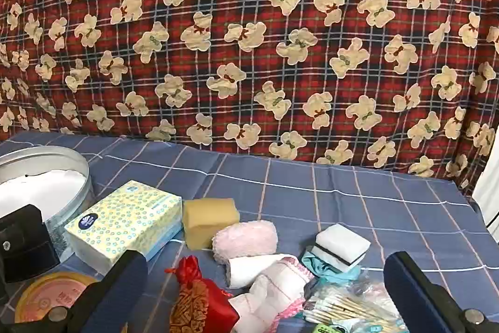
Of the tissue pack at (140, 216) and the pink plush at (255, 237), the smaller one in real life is the pink plush.
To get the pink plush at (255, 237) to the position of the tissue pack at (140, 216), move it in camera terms 133 mm to the left, 18 mm up and 8 mm forward.
